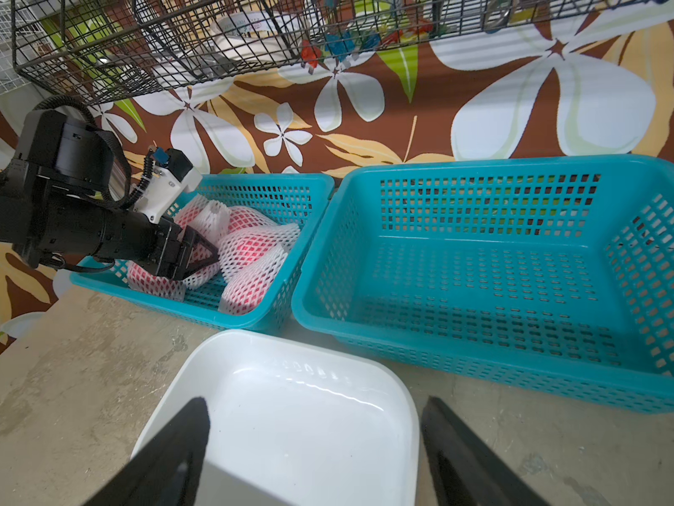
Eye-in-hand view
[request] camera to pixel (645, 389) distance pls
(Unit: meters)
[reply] Approximately 0.190 m.
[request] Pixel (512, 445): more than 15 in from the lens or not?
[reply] No
